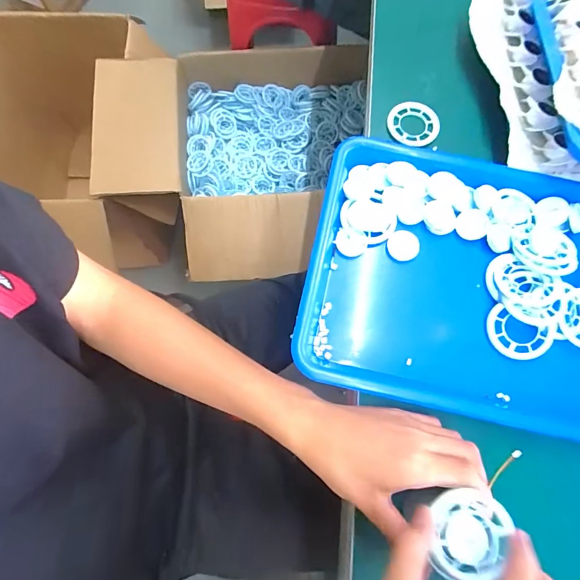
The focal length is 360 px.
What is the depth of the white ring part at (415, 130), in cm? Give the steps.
Edge pixels: (386, 124), (440, 124)
Actual size ≈ 6.2 cm
Apparent size = 440 - 386 = 54 px
Depth = focal length · actual size / apparent size = 360 · 6.2 / 54 = 41.3 cm
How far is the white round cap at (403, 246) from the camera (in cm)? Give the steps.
Edge pixels: (386, 246), (419, 246)
Actual size ≈ 3.4 cm
Apparent size = 419 - 386 = 33 px
Depth = focal length · actual size / apparent size = 360 · 3.4 / 33 = 37.1 cm
